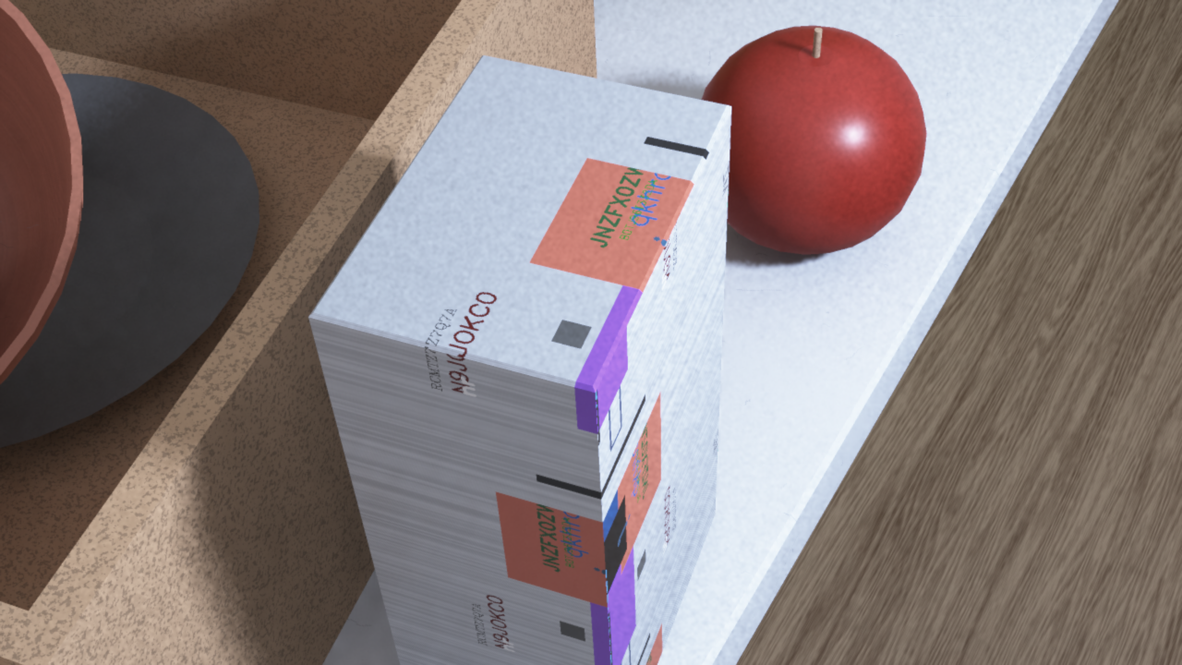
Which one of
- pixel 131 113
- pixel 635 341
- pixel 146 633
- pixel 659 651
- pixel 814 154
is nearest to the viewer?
pixel 635 341

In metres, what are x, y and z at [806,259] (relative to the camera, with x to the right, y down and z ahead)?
(0.075, -0.025, 0.526)

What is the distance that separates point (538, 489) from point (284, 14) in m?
0.302

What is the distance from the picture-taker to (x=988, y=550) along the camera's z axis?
1.550 metres

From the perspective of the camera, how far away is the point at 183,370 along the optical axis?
1.637 feet

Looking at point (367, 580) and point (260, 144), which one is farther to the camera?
point (260, 144)

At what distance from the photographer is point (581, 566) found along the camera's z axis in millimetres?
331

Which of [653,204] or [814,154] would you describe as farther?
[814,154]

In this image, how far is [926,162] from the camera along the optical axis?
557 mm

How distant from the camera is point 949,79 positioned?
1.931 feet

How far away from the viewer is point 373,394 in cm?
31.1

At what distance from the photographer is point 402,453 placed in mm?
324

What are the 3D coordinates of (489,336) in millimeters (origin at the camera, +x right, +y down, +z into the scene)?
(-20, 1, 293)

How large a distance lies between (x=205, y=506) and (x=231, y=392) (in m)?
0.026

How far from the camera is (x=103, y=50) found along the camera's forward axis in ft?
1.996

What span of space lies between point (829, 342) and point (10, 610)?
0.283m

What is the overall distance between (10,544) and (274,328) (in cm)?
15.9
